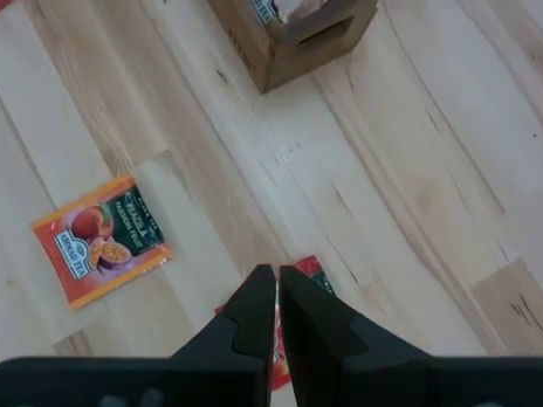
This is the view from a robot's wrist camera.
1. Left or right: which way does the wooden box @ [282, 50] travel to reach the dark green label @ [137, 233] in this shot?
Left.
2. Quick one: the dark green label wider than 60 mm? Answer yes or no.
No.
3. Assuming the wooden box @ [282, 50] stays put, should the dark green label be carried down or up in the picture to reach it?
Up.
